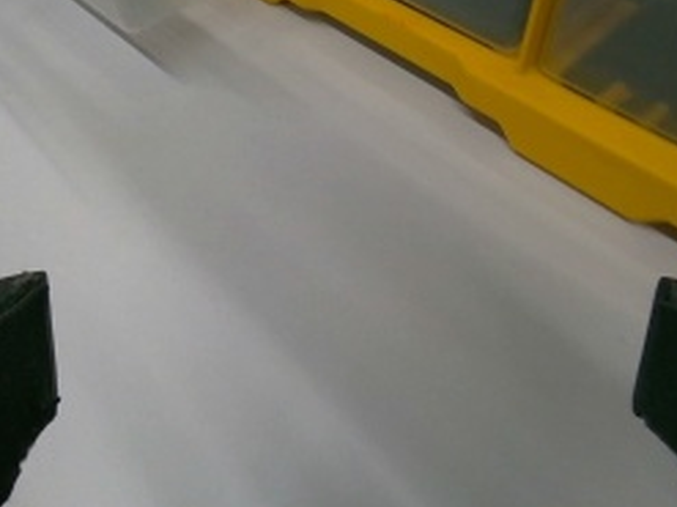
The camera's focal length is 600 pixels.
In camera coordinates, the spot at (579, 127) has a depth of 8.0 in.
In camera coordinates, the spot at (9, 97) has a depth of 10.0 in.
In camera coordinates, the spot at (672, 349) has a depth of 3.4 in.
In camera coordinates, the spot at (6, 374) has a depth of 2.8 in.
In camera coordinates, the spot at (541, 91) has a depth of 8.4 in.
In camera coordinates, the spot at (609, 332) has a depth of 7.3 in.
